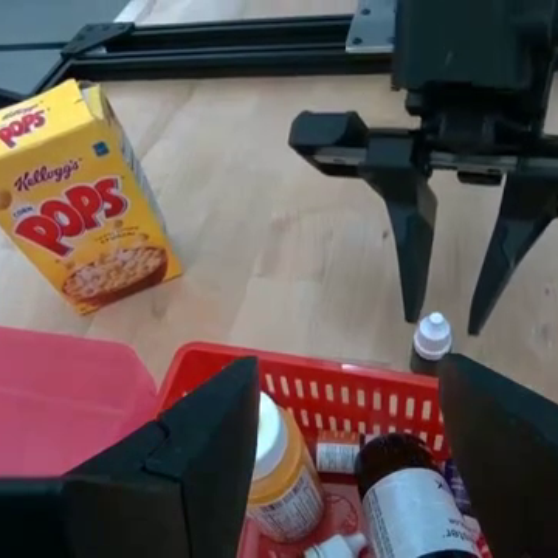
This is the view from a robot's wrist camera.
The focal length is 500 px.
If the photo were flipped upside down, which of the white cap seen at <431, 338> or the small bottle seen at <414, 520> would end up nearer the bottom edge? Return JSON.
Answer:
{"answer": "the white cap"}
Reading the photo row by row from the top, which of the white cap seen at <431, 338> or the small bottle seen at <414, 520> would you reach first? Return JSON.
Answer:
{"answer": "the white cap"}
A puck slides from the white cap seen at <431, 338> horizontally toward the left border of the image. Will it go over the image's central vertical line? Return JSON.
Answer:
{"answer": "yes"}
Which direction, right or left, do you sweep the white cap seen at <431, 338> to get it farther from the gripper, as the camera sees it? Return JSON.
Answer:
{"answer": "right"}
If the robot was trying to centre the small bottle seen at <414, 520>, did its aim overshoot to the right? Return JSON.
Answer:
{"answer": "no"}
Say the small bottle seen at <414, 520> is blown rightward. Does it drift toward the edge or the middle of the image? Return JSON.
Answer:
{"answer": "the edge"}
